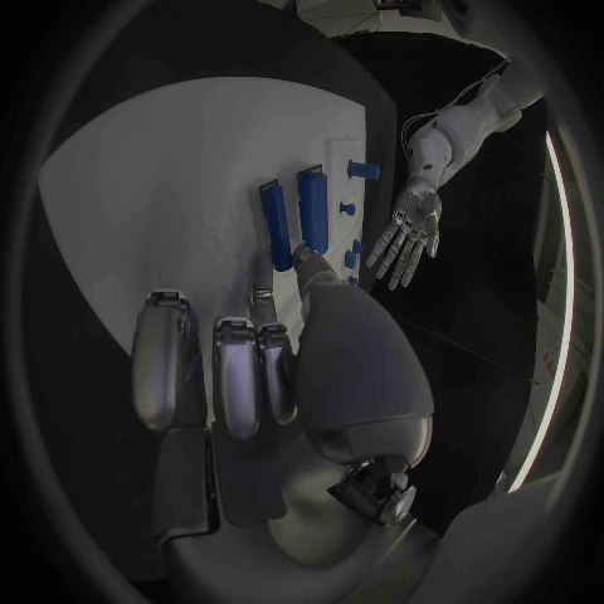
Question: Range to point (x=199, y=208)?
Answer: 101 millimetres

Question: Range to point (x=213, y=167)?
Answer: 99 millimetres

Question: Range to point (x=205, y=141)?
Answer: 87 millimetres

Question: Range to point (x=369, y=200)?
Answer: 385 millimetres

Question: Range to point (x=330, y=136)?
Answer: 187 millimetres

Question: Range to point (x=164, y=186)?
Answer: 77 millimetres

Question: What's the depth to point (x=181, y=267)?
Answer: 103 millimetres

